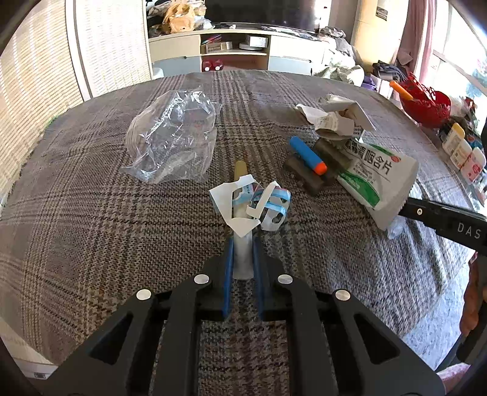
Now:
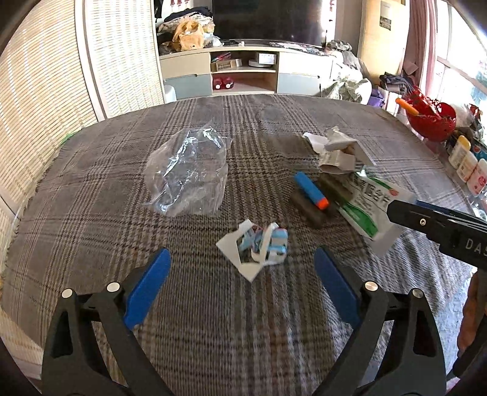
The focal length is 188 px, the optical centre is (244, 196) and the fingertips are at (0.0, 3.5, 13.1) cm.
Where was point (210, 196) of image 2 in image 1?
[197, 160]
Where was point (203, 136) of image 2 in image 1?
[191, 101]
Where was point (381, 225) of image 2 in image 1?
[383, 194]
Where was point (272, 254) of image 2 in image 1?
[268, 218]
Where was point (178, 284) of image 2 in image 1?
[160, 258]
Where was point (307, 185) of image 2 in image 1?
[303, 149]
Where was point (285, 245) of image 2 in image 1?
[285, 207]
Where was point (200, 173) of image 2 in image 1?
[186, 138]
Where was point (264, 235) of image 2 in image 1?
[263, 193]
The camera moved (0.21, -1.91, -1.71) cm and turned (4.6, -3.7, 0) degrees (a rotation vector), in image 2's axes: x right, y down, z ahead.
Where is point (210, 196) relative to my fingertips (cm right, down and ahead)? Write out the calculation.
In image 1: (197, 160)
Lens distortion: too large to triangulate
Depth by eye ≈ 18.7 cm
Right of the camera = (x − centre x) × depth ÷ focal length = (210 − 244) × 18.7 ÷ 188 = -3.4 cm
Down from the camera = (y − centre y) × depth ÷ focal length = (196 − 196) × 18.7 ÷ 188 = 0.0 cm
From the fingertips = (right, down, depth) − fingertips = (-3.4, 0.0, 18.7) − (0.0, 3.5, 13.1) = (-3.4, -3.5, 5.6) cm
Between the fingers? no
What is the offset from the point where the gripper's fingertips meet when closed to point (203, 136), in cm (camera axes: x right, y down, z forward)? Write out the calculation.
In image 1: (191, 101)
Lens distortion: too large to triangulate
Depth by eye ≈ 19.0 cm
Right of the camera ≈ -4.3 cm
Down from the camera ≈ -6.4 cm
From the fingertips = (right, down, depth) − fingertips = (-4.3, -6.4, 19.0) − (0.0, 3.5, 13.1) = (-4.3, -9.9, 5.9) cm
Between the fingers? no
